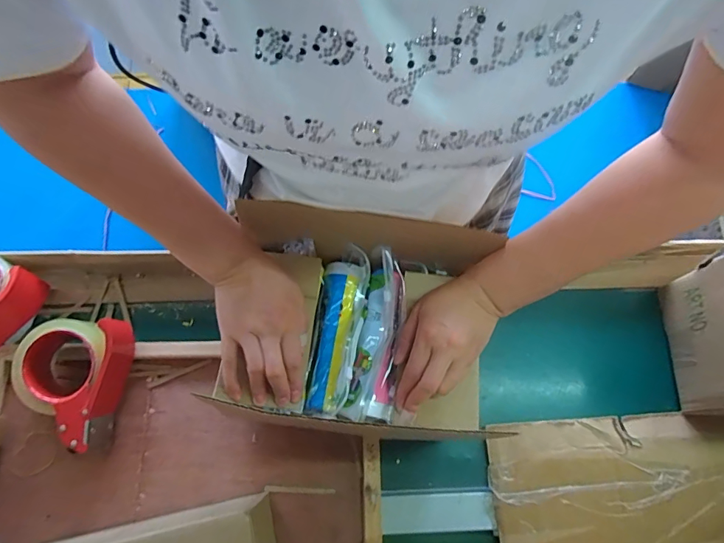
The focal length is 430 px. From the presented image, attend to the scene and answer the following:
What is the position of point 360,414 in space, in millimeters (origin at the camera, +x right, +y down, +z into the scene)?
(-1, 137, 404)

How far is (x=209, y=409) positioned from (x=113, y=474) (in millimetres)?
124

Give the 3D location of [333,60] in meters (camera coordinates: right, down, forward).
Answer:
(-0.013, -0.097, 0.204)

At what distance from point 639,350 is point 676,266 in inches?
4.98

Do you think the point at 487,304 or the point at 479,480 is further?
the point at 479,480

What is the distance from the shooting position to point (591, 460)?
0.514m

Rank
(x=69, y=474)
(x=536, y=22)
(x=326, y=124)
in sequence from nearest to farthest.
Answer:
(x=536, y=22) < (x=326, y=124) < (x=69, y=474)

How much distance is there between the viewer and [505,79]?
0.202 m

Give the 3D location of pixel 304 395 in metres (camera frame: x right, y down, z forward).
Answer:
(-0.057, 0.124, 0.421)

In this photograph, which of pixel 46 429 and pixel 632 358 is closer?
pixel 46 429

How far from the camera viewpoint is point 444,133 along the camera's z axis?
0.748 feet

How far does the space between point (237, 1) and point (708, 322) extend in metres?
0.588

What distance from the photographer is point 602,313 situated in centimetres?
63.8

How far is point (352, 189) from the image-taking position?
367 mm

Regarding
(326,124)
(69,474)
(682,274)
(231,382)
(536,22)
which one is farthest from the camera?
(682,274)

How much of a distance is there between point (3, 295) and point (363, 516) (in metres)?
0.486

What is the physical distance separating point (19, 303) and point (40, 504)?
0.231 m

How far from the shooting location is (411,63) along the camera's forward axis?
20.0 cm

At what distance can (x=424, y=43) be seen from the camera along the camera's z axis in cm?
19.5

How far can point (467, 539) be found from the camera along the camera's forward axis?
49.6cm

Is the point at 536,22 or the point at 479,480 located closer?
the point at 536,22

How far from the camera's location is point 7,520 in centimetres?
45.1

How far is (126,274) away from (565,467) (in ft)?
1.987
